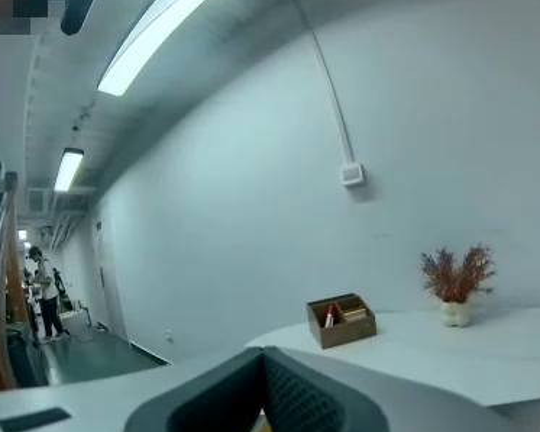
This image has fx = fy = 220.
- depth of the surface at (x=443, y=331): 53.0 centimetres.
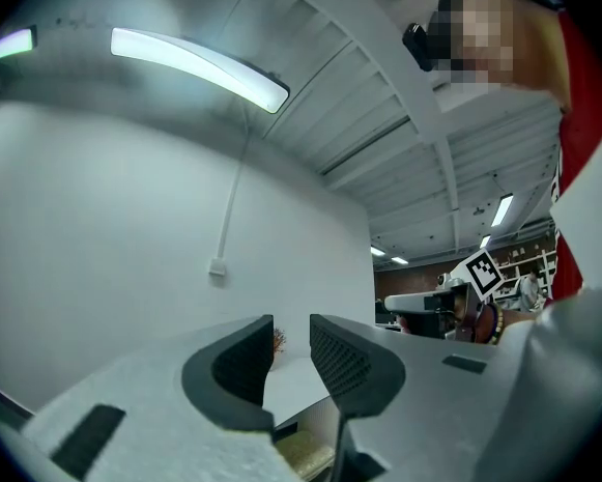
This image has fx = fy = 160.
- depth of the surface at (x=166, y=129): 78.9 centimetres.
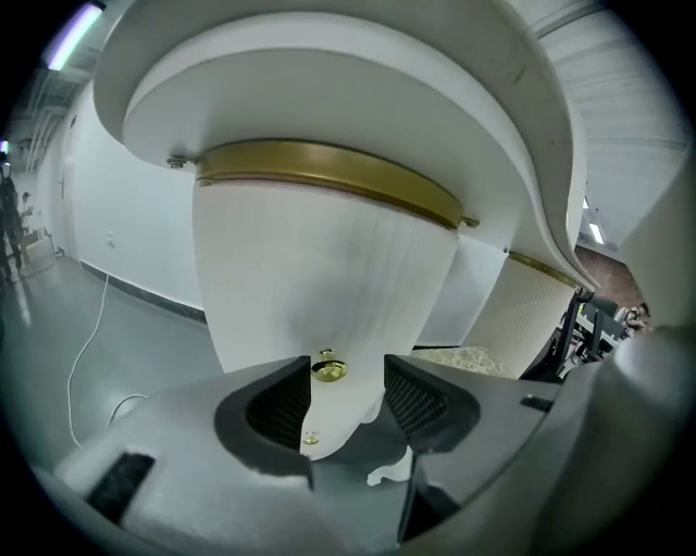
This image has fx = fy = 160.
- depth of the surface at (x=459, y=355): 36.8 centimetres.
